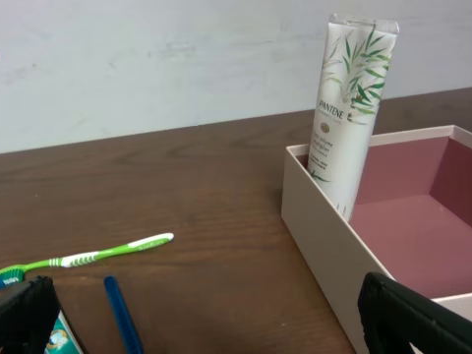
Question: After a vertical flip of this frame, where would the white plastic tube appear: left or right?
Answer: right

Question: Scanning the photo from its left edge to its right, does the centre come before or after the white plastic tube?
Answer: before

